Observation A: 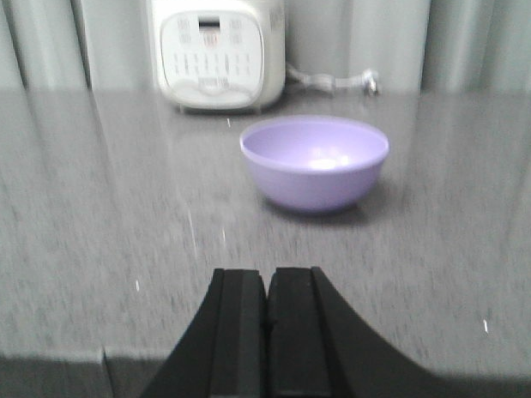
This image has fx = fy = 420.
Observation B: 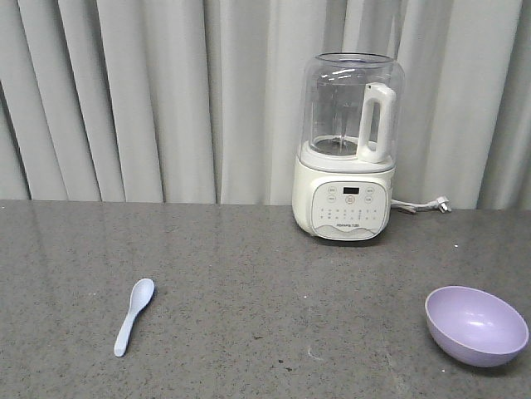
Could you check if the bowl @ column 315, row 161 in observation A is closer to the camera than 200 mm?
no
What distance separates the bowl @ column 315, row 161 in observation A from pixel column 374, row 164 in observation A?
103 mm
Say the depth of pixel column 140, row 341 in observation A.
256 mm
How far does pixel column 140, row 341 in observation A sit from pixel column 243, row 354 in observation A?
198 mm
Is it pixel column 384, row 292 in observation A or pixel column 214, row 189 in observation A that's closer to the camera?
pixel column 384, row 292 in observation A
